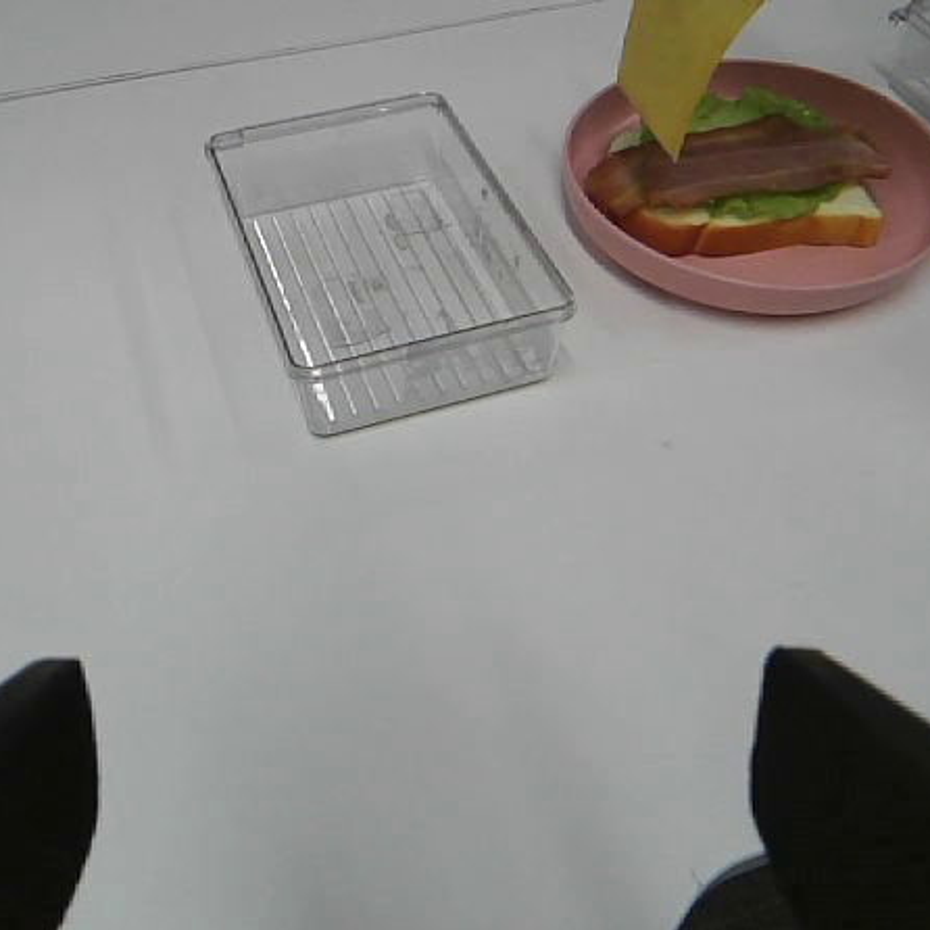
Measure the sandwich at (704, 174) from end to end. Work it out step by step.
True size ≈ 16.3 cm
Edge pixels: (584, 183), (886, 161)
Apparent size = √((886 - 584)² + (183 - 161)²) = 303 px
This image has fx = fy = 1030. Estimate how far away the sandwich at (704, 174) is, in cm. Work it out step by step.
Depth = focal length × true size / apparent size = 1030 × 16.3 / 303 = 55.4 cm
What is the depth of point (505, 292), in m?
0.54
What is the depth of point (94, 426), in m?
0.48
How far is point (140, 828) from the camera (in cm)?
35.7
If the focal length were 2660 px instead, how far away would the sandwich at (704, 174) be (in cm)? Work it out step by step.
Depth = focal length × true size / apparent size = 2660 × 16.3 / 303 = 143.1 cm
